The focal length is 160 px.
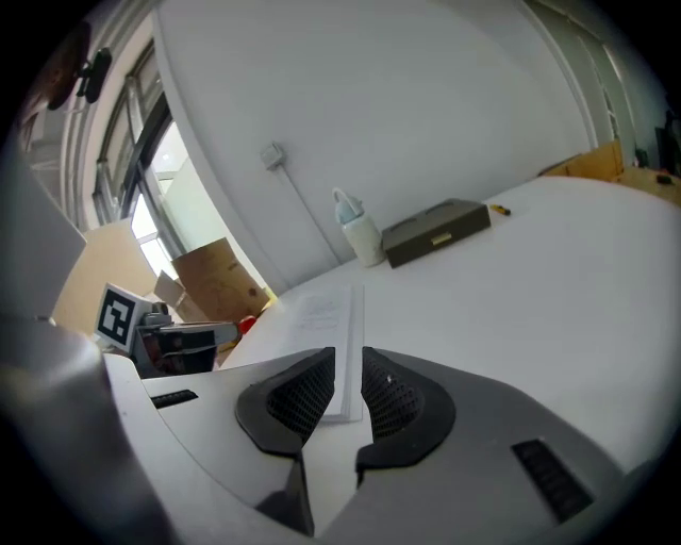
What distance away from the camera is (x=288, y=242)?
26.01 inches

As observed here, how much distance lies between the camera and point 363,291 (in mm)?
346

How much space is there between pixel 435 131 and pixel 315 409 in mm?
773

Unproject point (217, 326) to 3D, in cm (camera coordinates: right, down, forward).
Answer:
(-16.6, 7.2, 16.5)

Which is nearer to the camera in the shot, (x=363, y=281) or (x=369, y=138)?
(x=363, y=281)

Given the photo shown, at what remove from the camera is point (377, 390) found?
0.268ft

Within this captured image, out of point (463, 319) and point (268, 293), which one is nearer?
point (463, 319)

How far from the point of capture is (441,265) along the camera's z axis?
0.267 meters

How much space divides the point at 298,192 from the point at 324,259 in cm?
29.2

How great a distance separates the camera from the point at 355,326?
0.260 metres

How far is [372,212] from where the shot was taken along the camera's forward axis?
584 millimetres

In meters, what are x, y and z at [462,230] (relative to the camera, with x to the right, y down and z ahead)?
(0.236, -0.081, 0.285)

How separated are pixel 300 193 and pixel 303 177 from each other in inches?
2.46

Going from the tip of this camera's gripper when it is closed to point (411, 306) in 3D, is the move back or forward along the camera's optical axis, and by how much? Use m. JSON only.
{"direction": "forward", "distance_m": 0.124}

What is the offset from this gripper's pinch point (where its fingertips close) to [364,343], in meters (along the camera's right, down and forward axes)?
(0.031, 0.053, 0.111)

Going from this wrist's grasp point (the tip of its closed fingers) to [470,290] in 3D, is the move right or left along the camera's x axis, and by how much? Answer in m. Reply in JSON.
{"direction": "right", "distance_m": 0.175}

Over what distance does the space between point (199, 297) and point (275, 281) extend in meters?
0.339

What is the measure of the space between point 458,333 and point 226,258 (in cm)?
92.7

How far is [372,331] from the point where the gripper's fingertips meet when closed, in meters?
0.136

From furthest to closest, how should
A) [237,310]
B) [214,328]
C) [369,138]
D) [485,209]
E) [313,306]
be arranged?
1. [237,310]
2. [369,138]
3. [313,306]
4. [485,209]
5. [214,328]

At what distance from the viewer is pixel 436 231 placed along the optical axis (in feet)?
0.981

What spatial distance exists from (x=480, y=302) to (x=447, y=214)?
0.759 ft

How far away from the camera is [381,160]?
1.660ft

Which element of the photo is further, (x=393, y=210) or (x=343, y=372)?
(x=393, y=210)

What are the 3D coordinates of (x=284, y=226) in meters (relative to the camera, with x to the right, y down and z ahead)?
(-0.266, -0.182, 0.634)

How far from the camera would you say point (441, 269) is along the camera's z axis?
0.846 feet

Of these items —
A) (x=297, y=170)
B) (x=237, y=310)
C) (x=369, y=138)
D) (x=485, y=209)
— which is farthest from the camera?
(x=237, y=310)
